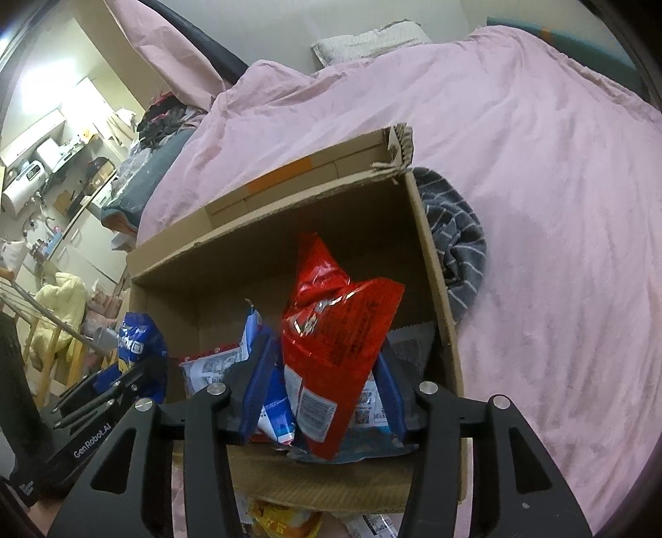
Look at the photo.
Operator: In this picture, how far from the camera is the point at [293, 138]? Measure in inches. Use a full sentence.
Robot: From the lens, the point at [293, 138] is about 22.7 in away.
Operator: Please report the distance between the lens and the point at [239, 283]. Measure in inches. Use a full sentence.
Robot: Looking through the camera, the point at [239, 283] is about 10.7 in away.
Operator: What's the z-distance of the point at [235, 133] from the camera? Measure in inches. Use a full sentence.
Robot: In this image, the depth of the point at [235, 133] is roughly 24.7 in.
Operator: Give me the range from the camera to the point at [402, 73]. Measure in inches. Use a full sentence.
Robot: Relative to the camera, the point at [402, 73] sits at a depth of 21.7 in.
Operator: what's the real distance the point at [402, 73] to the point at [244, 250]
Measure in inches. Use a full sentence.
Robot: From the point at [402, 73] to the point at [244, 250] it is 29.1 in.
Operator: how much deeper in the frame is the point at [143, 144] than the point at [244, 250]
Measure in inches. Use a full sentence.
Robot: The range offset of the point at [143, 144] beyond the point at [244, 250] is 19.1 in.
